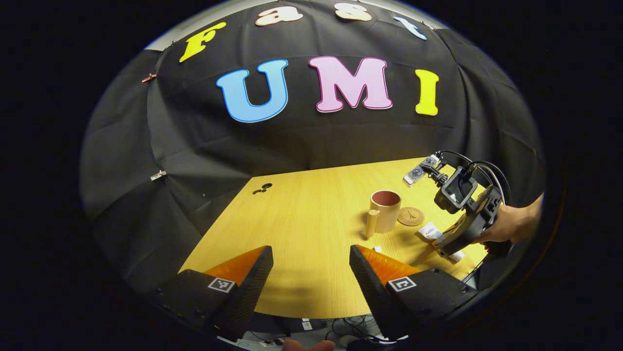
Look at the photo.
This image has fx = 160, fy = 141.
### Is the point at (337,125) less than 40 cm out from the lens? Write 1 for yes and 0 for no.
0

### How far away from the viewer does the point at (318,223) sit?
43.2 cm

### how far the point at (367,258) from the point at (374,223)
22.6 cm

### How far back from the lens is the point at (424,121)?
60.3 cm

